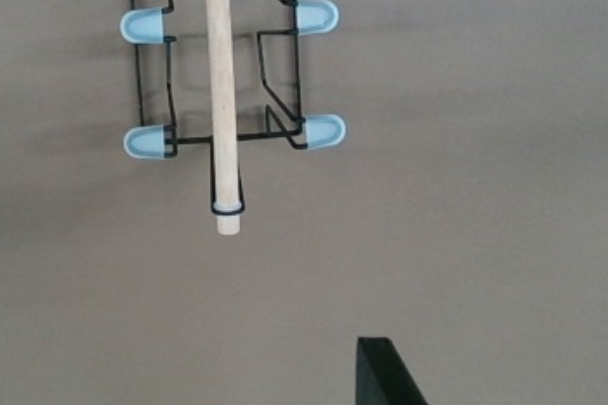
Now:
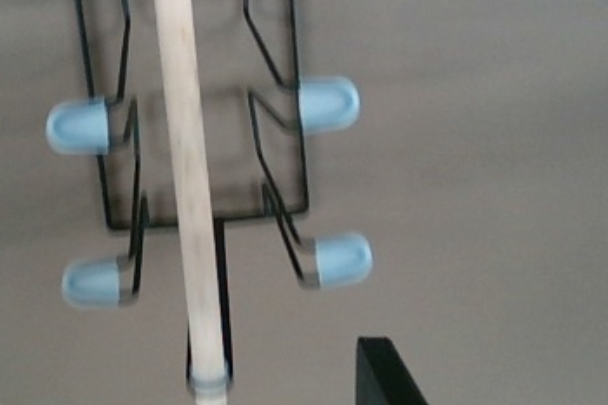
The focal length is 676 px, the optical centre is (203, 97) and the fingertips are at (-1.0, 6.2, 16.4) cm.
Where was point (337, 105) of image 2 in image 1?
[324, 16]
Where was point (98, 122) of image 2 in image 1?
[156, 22]
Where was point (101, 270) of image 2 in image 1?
[152, 132]
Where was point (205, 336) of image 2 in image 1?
[227, 175]
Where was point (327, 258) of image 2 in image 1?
[313, 127]
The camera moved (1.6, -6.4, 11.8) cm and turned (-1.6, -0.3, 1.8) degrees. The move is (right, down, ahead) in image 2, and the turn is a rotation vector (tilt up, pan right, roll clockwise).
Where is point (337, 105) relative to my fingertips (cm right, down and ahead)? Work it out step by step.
Same point in image 1: (324, 16)
Lens distortion: small
Corrected for the turn = (324, 16) rotated by (1.6, 0.3, -1.8) degrees = (325, -7)
Disparity in y = -7 - 105 = -112 px
Pixels from centre = -7 - 97 = -104 px
Depth = (focal length * move down - pixels from centre * move ahead) / disparity = (676 * (-6.4) - (-104) * 11.8) / (-112) = (-4326.4 - (-1227.2)) / (-112) = -3099.2 / (-112) = 27.7 cm
Right of the camera = (x - centre x) * depth / focal length = (337 - 203) * 27.7 / 676 = 5.5 cm
Down from the camera = (y - centre y) * depth / focal length = (105 - 97) * 27.7 / 676 = 0.3 cm
Offset = (right, down, depth) - fingertips = (5.5, 0.3, 27.7) - (-1.0, 6.2, 16.4) = (6.5, -5.9, 11.3) cm
Between the fingers? no
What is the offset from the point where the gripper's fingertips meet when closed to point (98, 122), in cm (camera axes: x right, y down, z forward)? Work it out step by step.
Same point in image 1: (156, 22)
Lens distortion: small
Corrected for the turn = (156, 22) rotated by (1.6, 0.3, -1.8) degrees = (157, 4)
Disparity in y = 4 - 122 = -118 px
Pixels from centre = 4 - 97 = -93 px
Depth = (focal length * move down - pixels from centre * move ahead) / disparity = (676 * (-6.4) - (-93) * 11.8) / (-118) = (-4326.4 - (-1097.4)) / (-118) = -3229 / (-118) = 27.4 cm
Right of the camera = (x - centre x) * depth / focal length = (98 - 203) * 27.4 / 676 = -4.3 cm
Down from the camera = (y - centre y) * depth / focal length = (122 - 97) * 27.4 / 676 = 1.0 cm
Offset = (right, down, depth) - fingertips = (-4.3, 1.0, 27.4) - (-1.0, 6.2, 16.4) = (-3.3, -5.2, 11.0) cm
Between the fingers? no
